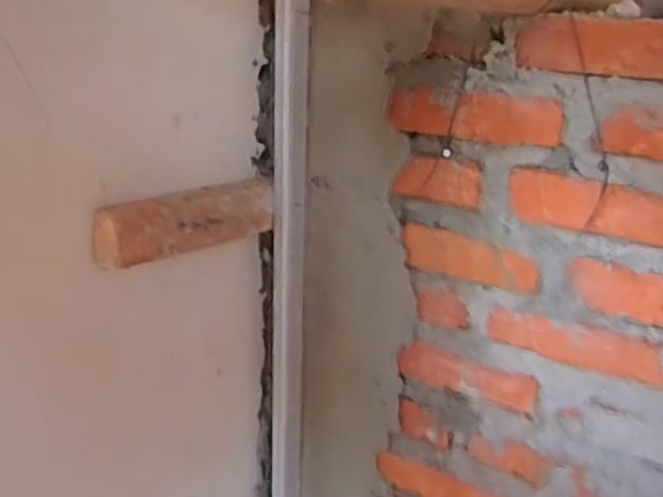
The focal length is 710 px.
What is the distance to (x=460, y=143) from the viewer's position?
0.78 meters

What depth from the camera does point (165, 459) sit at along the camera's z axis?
85.2cm

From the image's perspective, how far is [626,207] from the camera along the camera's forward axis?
2.124 feet

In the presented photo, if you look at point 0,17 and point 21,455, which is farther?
point 21,455

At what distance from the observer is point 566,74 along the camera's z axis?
668 millimetres

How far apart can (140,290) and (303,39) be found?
0.34 m

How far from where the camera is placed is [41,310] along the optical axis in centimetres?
70.4

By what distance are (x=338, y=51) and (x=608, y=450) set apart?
20.53 inches

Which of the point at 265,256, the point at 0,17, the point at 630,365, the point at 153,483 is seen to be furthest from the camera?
the point at 265,256

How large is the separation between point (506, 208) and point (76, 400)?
493 millimetres

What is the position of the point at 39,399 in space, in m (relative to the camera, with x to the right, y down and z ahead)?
(-0.291, 0.151, 0.717)

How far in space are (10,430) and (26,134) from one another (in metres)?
0.28

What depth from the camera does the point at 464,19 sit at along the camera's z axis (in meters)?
0.72

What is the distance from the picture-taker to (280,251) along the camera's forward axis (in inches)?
34.97

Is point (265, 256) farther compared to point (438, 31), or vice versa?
point (265, 256)

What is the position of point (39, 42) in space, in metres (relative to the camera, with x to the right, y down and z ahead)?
(-0.253, -0.178, 0.641)

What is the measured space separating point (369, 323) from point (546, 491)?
0.28 metres

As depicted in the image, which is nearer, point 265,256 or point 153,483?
point 153,483

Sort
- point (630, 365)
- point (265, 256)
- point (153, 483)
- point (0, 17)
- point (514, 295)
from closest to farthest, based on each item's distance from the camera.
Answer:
1. point (0, 17)
2. point (630, 365)
3. point (514, 295)
4. point (153, 483)
5. point (265, 256)

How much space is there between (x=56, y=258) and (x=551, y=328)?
1.651ft

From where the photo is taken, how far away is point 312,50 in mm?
837

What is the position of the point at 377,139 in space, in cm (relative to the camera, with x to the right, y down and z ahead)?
(5.3, -12.3, 80.9)

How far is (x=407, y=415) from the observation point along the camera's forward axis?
85.7cm
